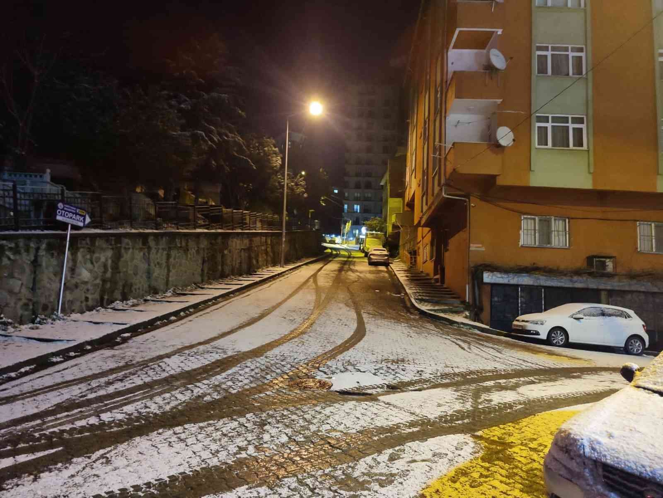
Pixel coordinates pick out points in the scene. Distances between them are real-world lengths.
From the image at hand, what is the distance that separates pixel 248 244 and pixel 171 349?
16.0 meters

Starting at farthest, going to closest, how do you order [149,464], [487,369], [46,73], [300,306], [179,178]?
[179,178] > [46,73] > [300,306] > [487,369] > [149,464]

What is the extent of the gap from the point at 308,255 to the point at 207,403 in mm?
39361

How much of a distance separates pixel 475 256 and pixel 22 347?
1508 cm

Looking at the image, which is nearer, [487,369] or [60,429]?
[60,429]

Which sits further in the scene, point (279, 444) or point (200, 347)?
point (200, 347)

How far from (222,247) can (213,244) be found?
989mm

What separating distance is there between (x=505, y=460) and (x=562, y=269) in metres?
15.4

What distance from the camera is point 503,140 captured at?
623 inches

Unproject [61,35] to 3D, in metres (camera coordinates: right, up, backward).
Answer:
(-14.09, 11.13, -22.14)

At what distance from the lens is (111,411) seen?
5109 mm

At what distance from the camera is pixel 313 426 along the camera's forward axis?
4.72 meters

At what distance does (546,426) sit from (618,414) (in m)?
2.26

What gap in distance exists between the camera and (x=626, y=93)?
16734 mm

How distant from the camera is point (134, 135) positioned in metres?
21.8

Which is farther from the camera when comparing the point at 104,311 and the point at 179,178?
the point at 179,178

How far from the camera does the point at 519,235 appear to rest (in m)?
17.5

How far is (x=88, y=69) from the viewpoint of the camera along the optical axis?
23562 millimetres

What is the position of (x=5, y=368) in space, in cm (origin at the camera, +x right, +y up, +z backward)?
(-503, -184, -654)

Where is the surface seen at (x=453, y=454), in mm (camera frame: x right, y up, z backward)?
(1178, -1979, -4102)

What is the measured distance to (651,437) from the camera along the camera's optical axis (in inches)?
102

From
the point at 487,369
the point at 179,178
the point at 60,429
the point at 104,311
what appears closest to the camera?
the point at 60,429

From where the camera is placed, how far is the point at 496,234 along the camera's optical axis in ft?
57.2
